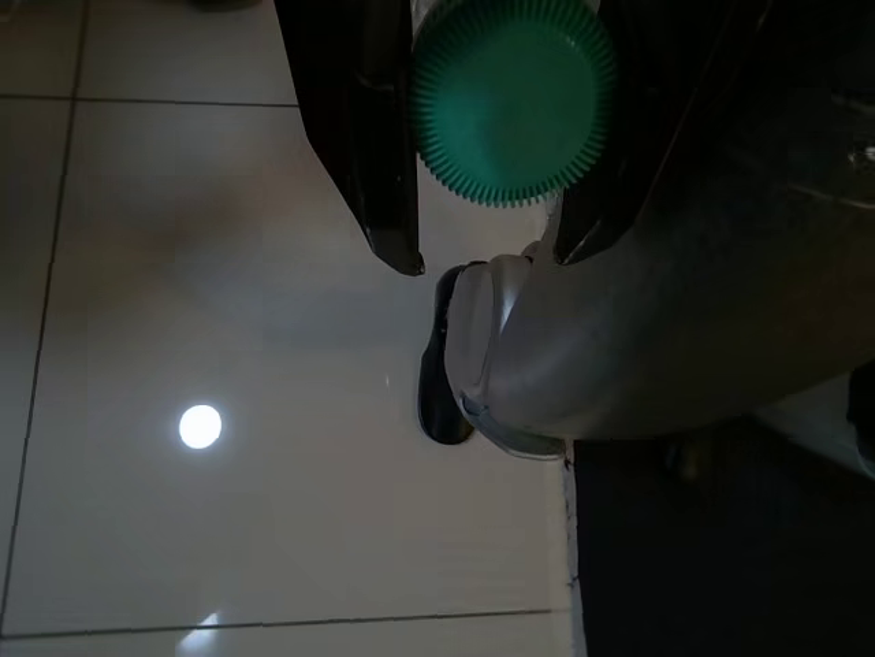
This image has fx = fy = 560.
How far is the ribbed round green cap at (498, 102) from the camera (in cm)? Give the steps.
Physical size ~ 2.5 cm
Endpoints: (410, 102), (610, 102)
Size in pixels = 610 - 410 = 200 px
Distance from the camera = focal length * physical size / size in pixels = 560 * 2.5 / 200 = 7.0 cm
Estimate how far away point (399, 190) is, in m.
0.08
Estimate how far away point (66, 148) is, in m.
0.55
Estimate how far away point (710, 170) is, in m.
0.07
